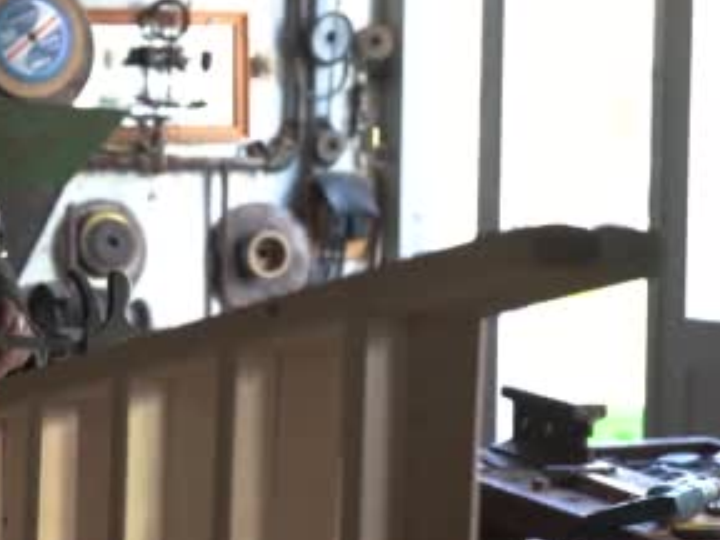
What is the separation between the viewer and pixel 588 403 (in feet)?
9.34

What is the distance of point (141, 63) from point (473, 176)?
134cm

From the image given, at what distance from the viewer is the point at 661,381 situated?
4930mm

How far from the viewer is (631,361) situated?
521 cm

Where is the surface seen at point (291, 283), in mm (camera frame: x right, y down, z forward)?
(-262, 52, 6131)

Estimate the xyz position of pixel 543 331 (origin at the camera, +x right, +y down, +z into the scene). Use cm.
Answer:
(66, 22, 582)

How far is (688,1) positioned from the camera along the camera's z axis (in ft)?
16.0

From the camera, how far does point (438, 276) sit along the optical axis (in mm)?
1025

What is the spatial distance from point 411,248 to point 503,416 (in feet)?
2.66

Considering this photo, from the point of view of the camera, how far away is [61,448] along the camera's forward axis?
157 centimetres

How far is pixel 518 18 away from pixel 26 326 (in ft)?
13.5

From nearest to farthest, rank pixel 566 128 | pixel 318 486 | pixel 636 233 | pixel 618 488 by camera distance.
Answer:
1. pixel 636 233
2. pixel 318 486
3. pixel 618 488
4. pixel 566 128

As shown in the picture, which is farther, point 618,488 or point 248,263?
point 248,263

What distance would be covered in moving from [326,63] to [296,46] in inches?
5.4

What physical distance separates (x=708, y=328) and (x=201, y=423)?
356 centimetres

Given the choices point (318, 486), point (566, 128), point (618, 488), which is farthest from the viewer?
point (566, 128)

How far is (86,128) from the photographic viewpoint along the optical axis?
137 inches

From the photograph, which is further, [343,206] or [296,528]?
[343,206]

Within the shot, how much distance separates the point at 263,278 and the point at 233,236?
7.9 inches

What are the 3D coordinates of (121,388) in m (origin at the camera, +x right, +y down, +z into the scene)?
(-0.21, 0.10, 1.41)

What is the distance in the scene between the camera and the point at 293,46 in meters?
6.23

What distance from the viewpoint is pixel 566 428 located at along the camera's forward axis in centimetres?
287

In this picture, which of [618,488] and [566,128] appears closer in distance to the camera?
[618,488]
